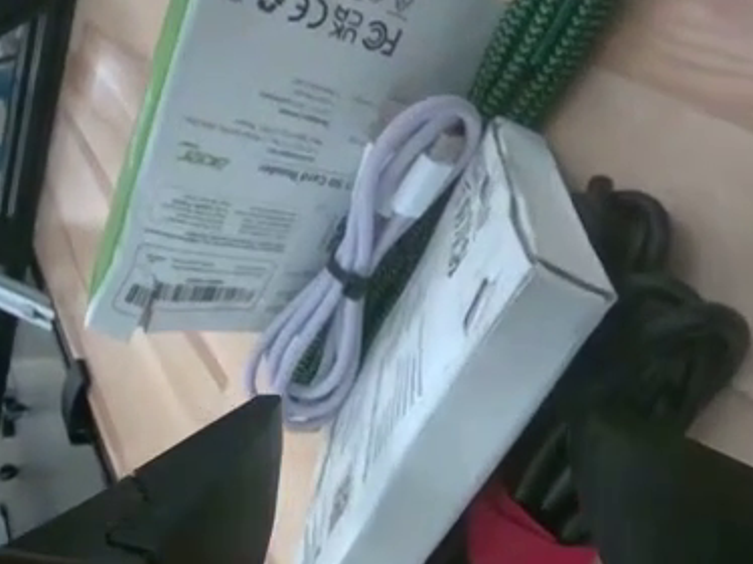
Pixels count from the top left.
Measured in the wrist cam image, the white box @ x=454, y=353's vertical distance from the end effector's aim line is 0.4 in up.
